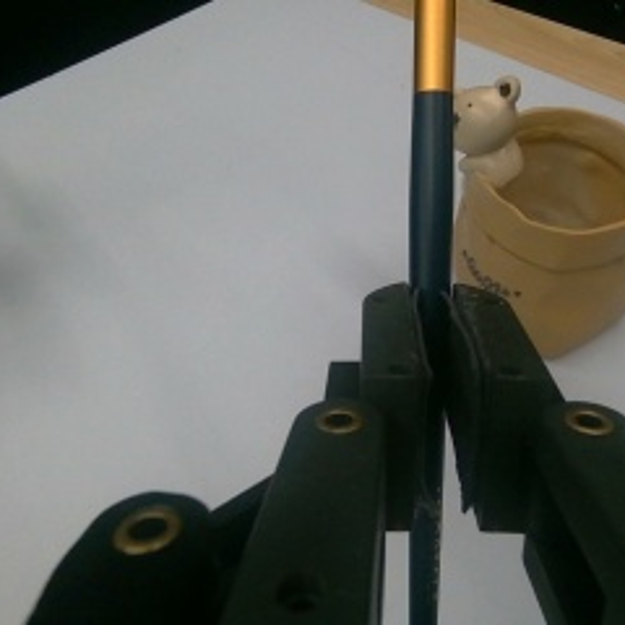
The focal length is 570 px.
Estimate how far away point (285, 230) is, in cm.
32.5
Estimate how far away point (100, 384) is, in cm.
27.1
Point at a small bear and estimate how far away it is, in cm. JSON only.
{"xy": [485, 105], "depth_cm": 20.1}
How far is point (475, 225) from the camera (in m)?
0.225
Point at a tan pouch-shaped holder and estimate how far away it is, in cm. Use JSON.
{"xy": [563, 243], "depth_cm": 19.3}
